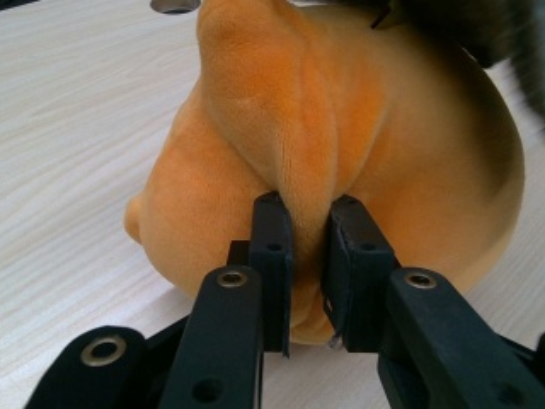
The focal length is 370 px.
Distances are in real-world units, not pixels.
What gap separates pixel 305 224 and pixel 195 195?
35 mm

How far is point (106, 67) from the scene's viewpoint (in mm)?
300

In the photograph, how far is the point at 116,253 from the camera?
0.194 m

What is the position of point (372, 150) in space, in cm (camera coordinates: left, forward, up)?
(-3.2, 11.9, 1.7)

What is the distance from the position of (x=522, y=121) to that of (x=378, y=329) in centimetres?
26.8

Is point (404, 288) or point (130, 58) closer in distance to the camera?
point (404, 288)

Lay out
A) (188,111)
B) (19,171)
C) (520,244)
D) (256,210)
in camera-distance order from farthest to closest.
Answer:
(19,171)
(520,244)
(188,111)
(256,210)

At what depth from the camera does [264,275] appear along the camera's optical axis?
0.253 ft

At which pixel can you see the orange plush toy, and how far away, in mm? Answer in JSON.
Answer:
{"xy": [314, 154], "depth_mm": 92}

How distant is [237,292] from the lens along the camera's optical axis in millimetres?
68

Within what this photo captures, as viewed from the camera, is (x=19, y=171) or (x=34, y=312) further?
(x=19, y=171)

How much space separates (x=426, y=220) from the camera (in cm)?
11.2

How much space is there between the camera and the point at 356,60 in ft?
0.374

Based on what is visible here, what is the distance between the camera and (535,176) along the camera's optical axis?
0.239 meters

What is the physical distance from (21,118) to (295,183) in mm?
252

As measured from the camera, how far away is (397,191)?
11.0cm

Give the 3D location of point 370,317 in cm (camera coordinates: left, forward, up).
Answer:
(-2.1, 7.9, -2.4)

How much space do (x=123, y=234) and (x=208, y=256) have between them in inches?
4.40
